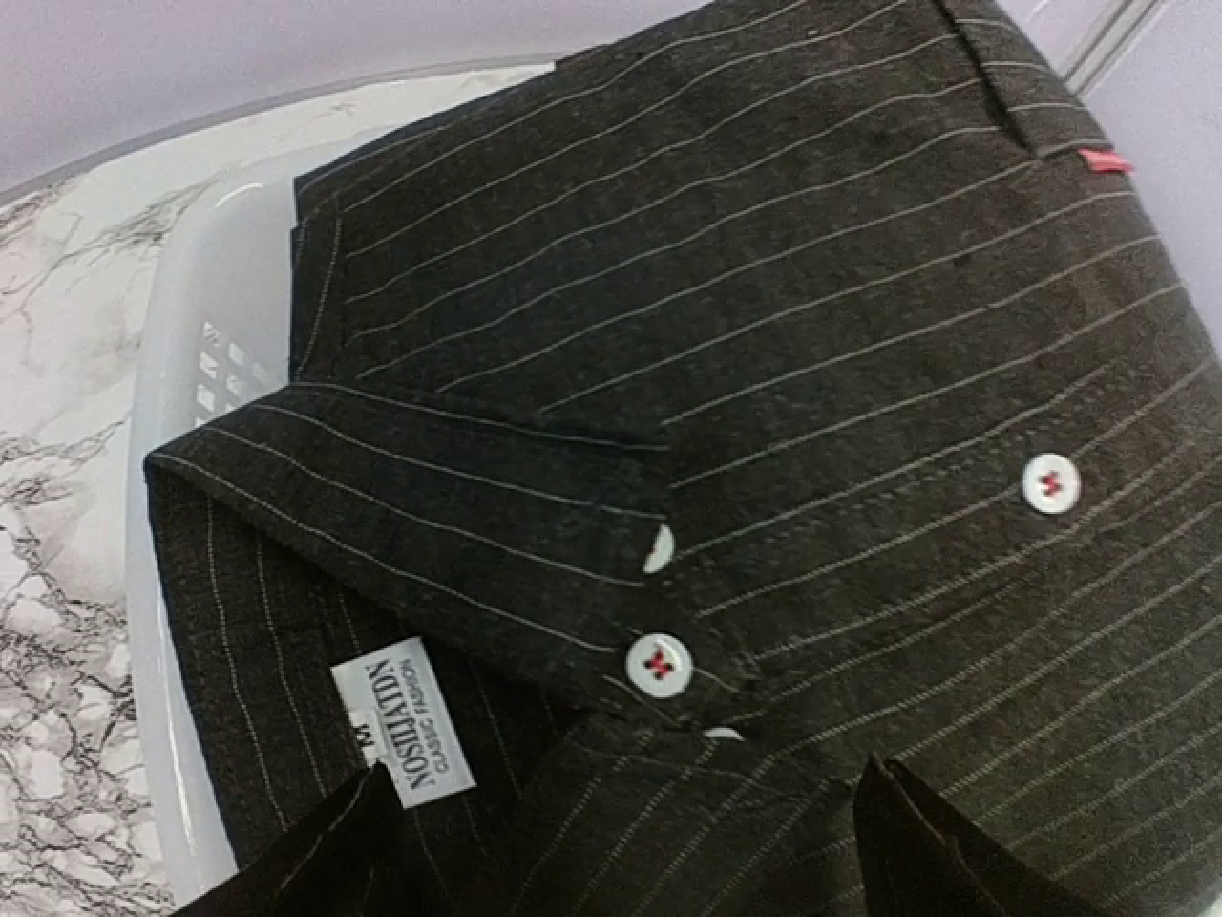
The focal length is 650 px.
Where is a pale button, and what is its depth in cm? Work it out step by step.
Pixel: (659, 667)
Edge pixels: (659, 635), (659, 698)
Size in the image = 698 - 635 = 63 px
Physical size ≈ 1.1 cm
Depth = focal length · physical size / size in the image = 650 · 1.1 / 63 = 11.3 cm
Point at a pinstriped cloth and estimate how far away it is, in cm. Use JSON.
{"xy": [774, 276], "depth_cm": 11.7}
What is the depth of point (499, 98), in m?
0.14
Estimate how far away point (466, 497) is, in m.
0.11
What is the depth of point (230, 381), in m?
0.15
